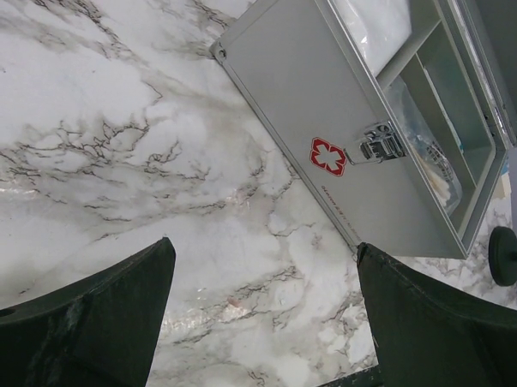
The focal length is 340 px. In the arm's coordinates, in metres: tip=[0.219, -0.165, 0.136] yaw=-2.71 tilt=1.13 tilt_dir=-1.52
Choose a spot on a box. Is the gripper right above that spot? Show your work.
Box: at (471, 62)
Going straight down, the gripper lands at: (165, 251)
Error right in the picture ≈ 0.241 m
Error up in the picture ≈ 0.176 m
Picture right, in the arm's axes = (cos(yaw), sin(yaw)) = (cos(-2.71), sin(-2.71)) = (-0.908, -0.418)
Picture up, in the arm's axes = (-sin(yaw), cos(yaw)) = (0.418, -0.908)
Move = error right × picture right + error up × picture up = 0.241 × (-0.908, -0.418) + 0.176 × (0.418, -0.908) = (-0.145, -0.261) m
Target = tip + move = (0.219, -0.165) + (-0.145, -0.261) = (0.074, -0.426) m
Distance to move = √((-0.145)² + (-0.261)²) = 0.299 m
Lined up (within 0.02 m)? 0.299 ≥ 0.02, so no
